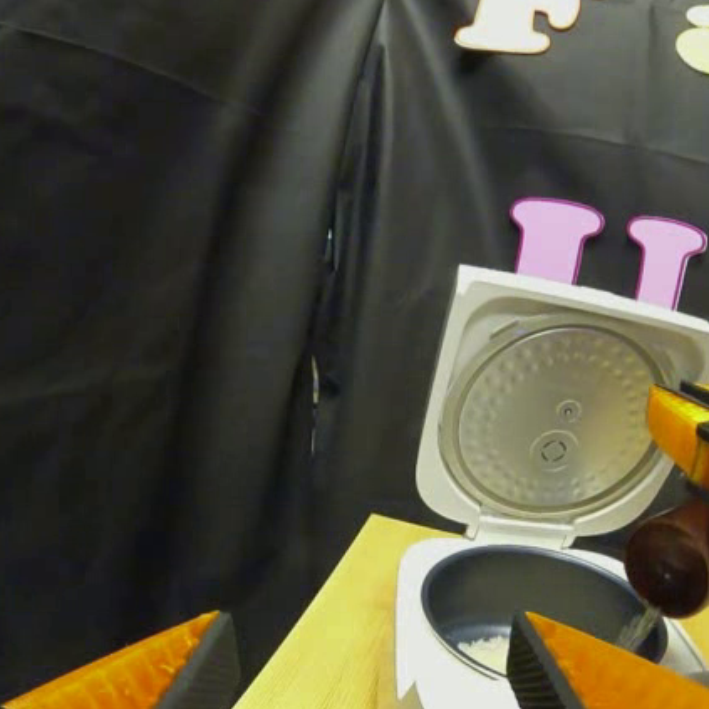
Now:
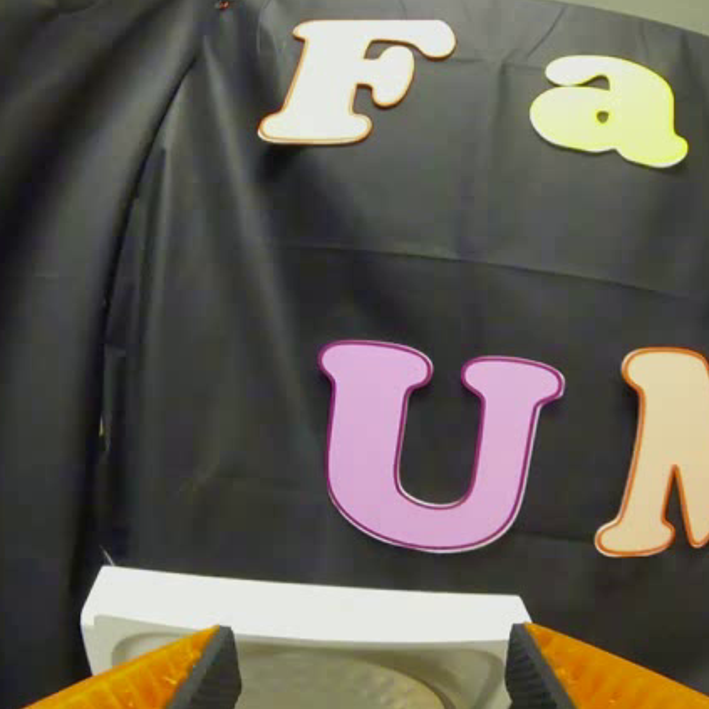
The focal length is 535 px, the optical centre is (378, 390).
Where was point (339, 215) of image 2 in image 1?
[527, 104]
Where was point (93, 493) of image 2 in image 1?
[318, 309]
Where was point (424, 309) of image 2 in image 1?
[598, 177]
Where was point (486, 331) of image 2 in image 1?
[647, 197]
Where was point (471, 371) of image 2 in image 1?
[635, 226]
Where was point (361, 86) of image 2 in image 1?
[537, 12]
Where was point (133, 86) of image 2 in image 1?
out of view
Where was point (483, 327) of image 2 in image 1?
[645, 194]
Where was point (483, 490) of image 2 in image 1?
hidden
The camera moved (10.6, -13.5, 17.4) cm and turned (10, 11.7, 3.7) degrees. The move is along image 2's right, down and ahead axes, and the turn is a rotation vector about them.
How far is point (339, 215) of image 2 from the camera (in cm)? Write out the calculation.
In image 1: (527, 104)
Lens distortion: too large to triangulate
Depth ≈ 67.7 cm
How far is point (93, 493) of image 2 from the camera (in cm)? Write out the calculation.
In image 1: (318, 309)
Lens distortion: too large to triangulate
Depth ≈ 59.7 cm
